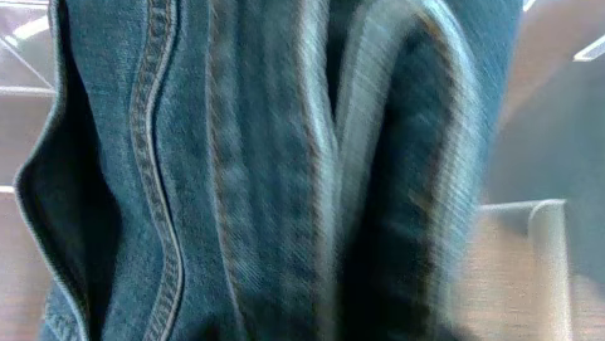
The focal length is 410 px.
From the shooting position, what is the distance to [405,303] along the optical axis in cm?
6.8

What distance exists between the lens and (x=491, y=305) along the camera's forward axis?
0.257 meters

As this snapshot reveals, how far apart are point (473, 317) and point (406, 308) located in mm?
223

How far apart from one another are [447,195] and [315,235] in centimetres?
2.4

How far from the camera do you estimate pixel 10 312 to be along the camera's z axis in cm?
26.0

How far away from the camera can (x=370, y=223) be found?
0.074 meters

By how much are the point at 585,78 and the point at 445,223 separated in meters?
0.151

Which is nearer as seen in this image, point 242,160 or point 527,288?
point 242,160

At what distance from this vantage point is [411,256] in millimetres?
68

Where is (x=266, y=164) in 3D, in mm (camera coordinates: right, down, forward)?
(-6, -1, 75)

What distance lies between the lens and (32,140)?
0.283 m

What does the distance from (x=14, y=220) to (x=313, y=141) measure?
27.8 cm

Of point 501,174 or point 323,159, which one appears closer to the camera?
point 323,159

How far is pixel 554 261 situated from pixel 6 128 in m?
0.379

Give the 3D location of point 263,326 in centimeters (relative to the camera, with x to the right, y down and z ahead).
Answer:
(-0.7, 2.9, 7.4)

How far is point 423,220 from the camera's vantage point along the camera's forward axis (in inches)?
2.68

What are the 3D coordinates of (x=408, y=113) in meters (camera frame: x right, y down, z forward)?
(0.019, -0.010, 0.072)

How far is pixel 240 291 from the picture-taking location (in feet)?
0.250

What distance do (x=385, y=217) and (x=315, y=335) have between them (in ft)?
0.079

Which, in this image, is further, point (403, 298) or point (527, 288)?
point (527, 288)

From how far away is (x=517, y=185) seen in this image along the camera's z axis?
0.270 m
